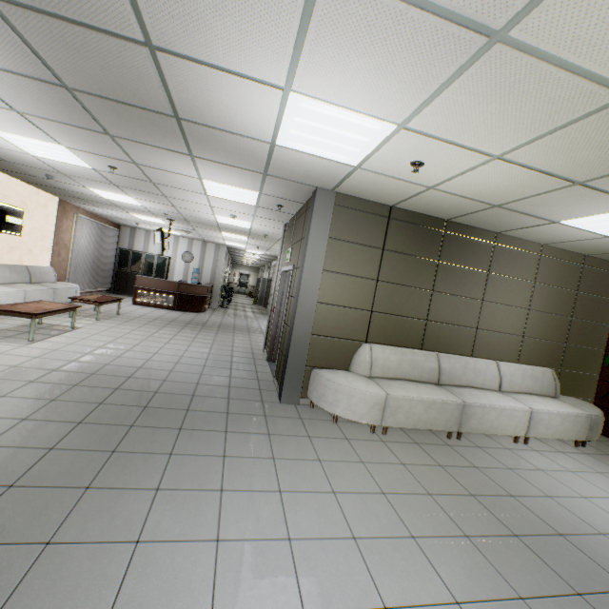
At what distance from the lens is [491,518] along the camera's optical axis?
2.80 metres

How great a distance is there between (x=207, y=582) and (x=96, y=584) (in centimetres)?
59

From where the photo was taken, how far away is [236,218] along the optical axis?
26.1 ft

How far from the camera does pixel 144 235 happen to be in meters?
14.9

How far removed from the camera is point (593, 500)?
11.1 feet

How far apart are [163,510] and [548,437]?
5.48m

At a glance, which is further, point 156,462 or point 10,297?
point 10,297

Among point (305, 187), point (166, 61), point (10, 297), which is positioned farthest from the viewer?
point (10, 297)

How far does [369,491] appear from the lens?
9.45 feet

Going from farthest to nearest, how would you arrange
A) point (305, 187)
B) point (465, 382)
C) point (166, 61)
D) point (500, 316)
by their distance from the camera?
point (500, 316) > point (465, 382) > point (305, 187) > point (166, 61)

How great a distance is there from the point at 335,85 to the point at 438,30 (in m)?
0.77

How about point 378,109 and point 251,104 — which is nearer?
point 378,109

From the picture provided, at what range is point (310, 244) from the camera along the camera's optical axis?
14.9 ft

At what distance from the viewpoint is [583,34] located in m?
1.55

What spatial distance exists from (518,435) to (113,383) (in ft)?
19.7

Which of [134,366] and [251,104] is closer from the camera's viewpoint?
[251,104]

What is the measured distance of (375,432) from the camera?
4.20 m

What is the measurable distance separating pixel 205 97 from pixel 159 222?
31.8 feet

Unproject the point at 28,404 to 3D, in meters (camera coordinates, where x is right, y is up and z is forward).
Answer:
(-3.06, -1.11, 3.37)

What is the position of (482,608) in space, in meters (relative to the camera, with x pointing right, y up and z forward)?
(1.12, -1.90, 1.91)

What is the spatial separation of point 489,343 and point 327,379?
10.4 ft

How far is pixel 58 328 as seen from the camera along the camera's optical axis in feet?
22.0

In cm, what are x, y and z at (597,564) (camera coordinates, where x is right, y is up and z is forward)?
(235, -209, 245)
